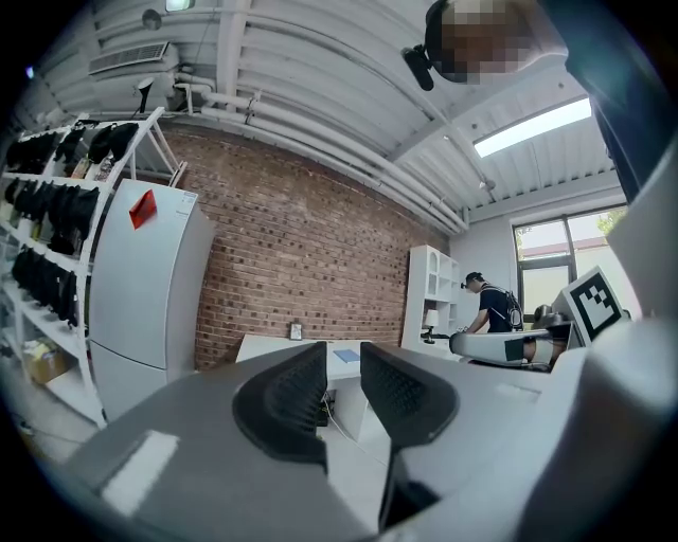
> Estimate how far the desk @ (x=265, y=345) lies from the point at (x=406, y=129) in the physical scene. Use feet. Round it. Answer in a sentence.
A string stretched from the point at (x=406, y=129) to the desk @ (x=265, y=345) would measure 8 feet.
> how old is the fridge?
i can't tell the fridge's age from a photo.
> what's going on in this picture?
a wide fisheye view from a gripper shows a room with a brick wall, a fridge, white shelves and tables, with one person working by the window and another close to the camera.
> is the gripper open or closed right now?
slightly open
